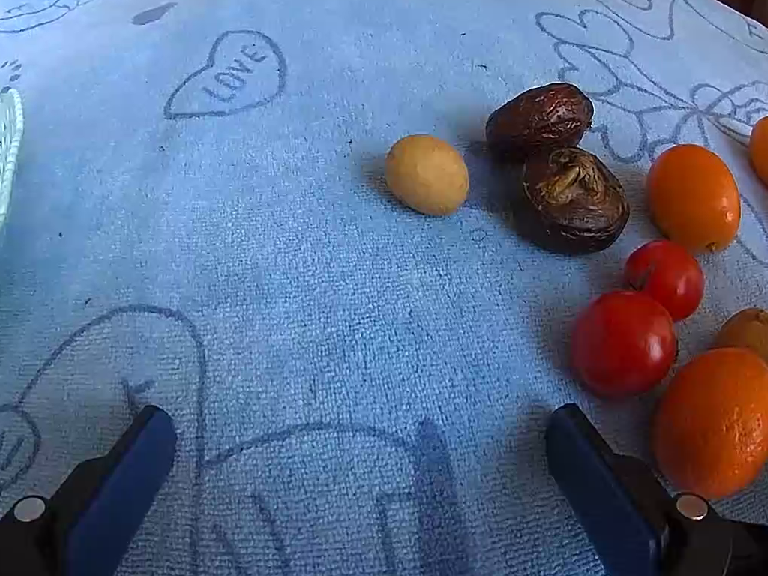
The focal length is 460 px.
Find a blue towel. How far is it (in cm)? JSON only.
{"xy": [359, 561], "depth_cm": 8.9}
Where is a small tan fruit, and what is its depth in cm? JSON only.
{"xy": [426, 169], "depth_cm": 13.5}
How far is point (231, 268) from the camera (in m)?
0.138
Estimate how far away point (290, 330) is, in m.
0.125
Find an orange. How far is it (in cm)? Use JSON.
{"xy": [692, 185], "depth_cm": 12.5}
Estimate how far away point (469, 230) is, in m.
0.145
